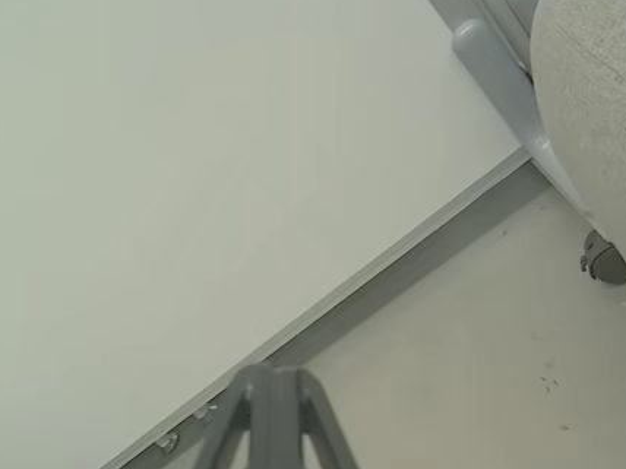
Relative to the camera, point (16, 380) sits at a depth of 91.9 cm.
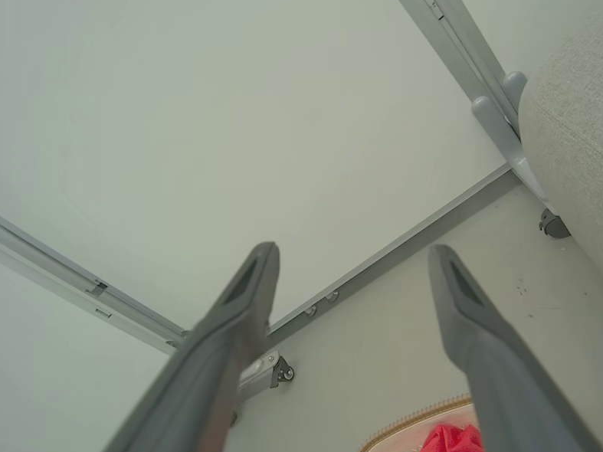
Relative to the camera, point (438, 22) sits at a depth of 62.9 cm.
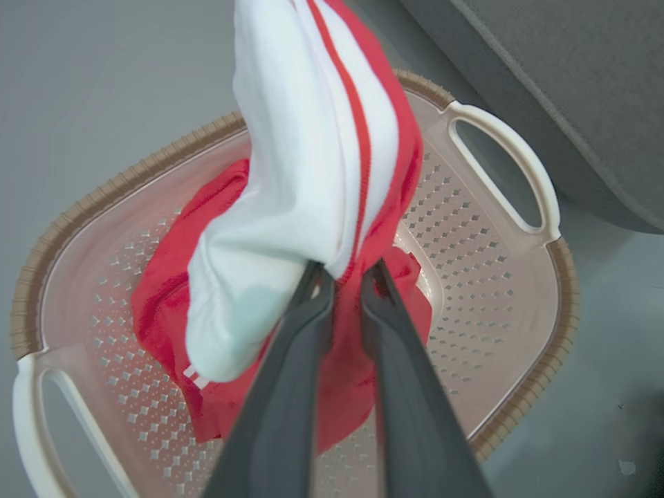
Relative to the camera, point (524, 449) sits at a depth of 35.3 cm.
